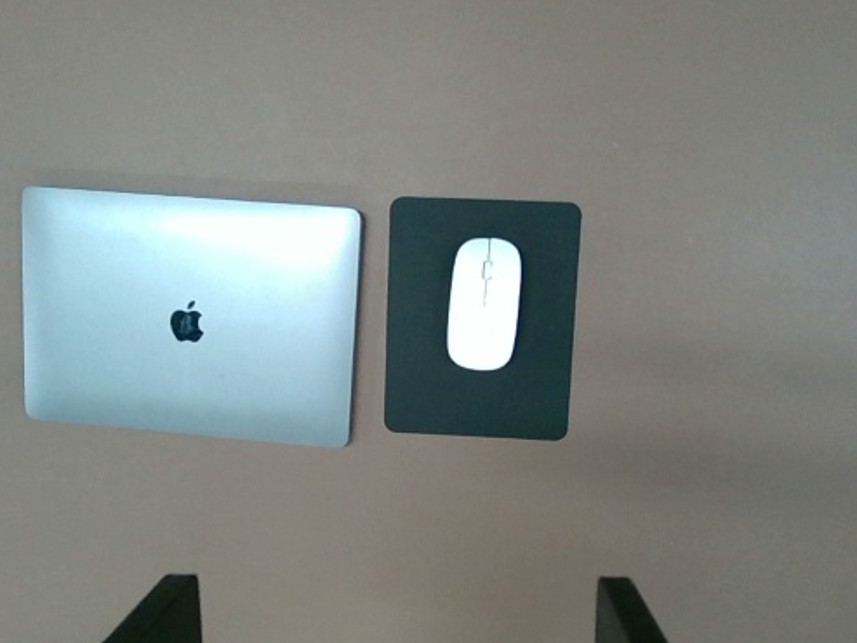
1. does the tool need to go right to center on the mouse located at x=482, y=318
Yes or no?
yes
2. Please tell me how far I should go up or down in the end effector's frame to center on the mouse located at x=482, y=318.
up: 5.8 centimetres
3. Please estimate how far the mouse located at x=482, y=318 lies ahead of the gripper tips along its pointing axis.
roughly 41.5 centimetres
